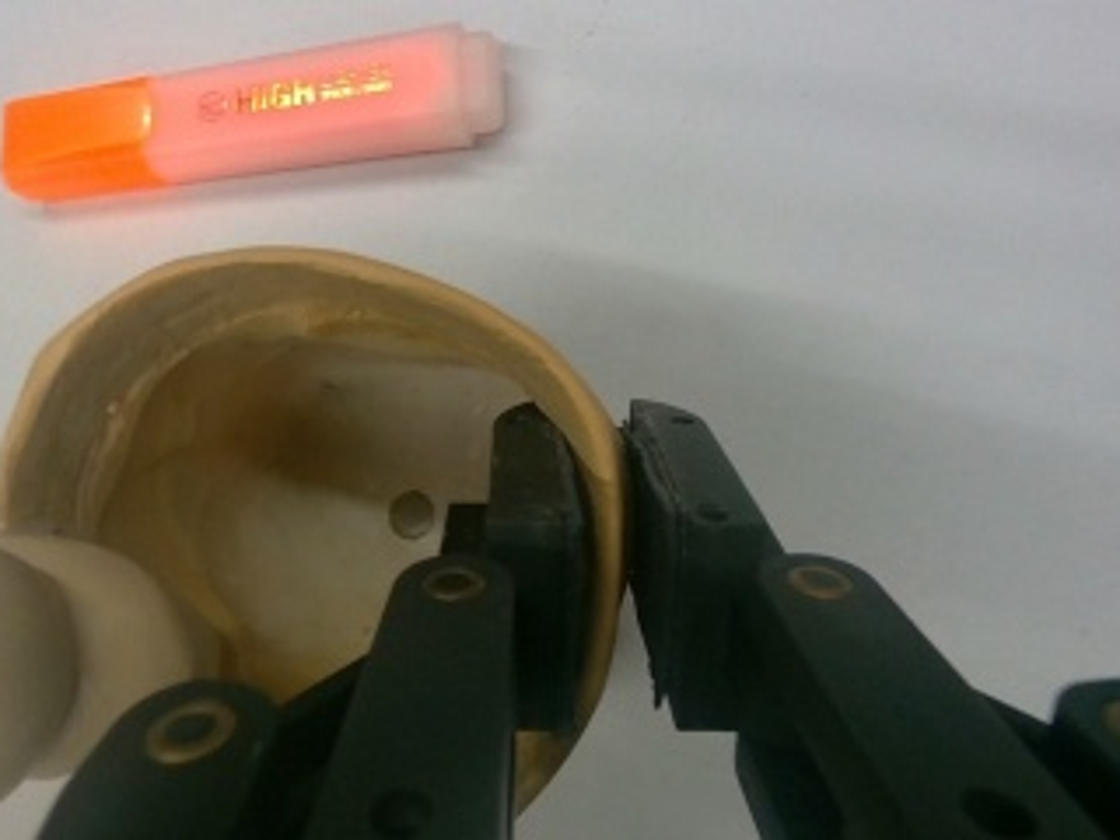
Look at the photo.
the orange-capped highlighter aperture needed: 2.2 cm.
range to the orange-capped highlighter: 15.5 cm.
